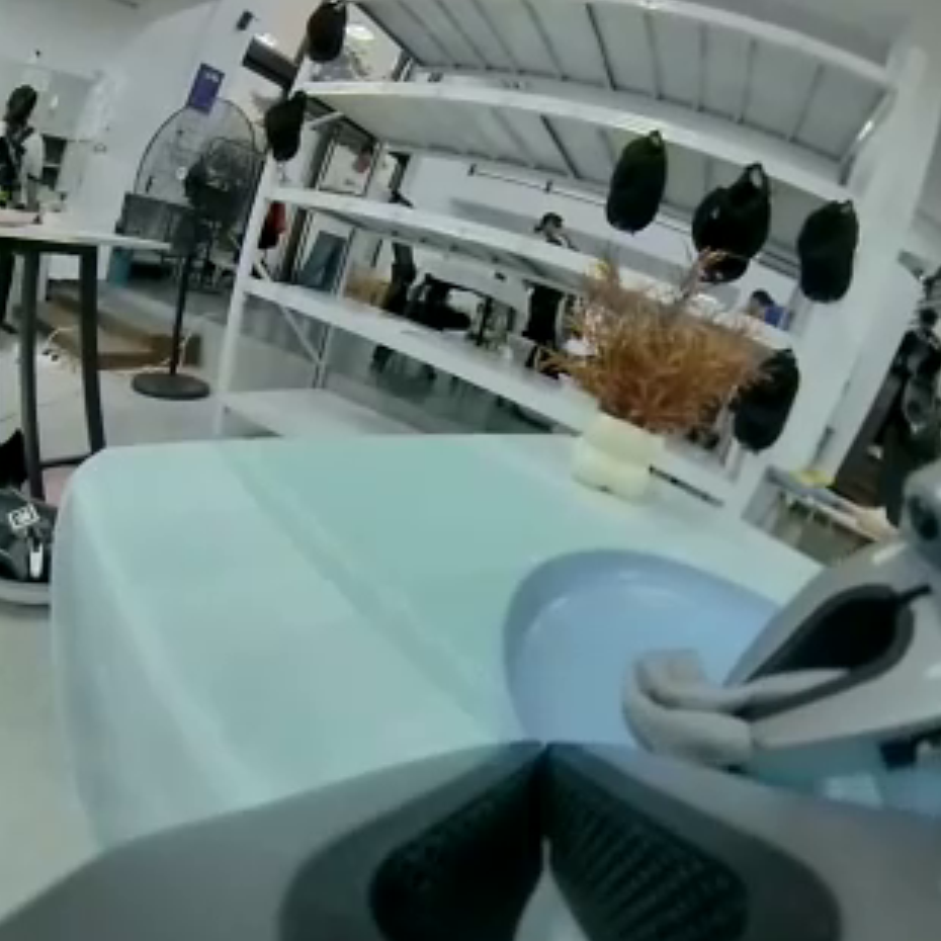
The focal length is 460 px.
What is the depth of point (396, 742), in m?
0.14
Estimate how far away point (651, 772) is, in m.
0.09
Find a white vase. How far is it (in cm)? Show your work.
Pixel: (614, 456)
Edges: (576, 443), (651, 469)
Apparent span = √((651 − 576)² + (469 − 443)²) = 79 px
True span ≈ 8.8 cm
Depth = focal length × true span ÷ apparent span = 460 × 8.8 ÷ 79 = 51.2 cm
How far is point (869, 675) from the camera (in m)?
0.13
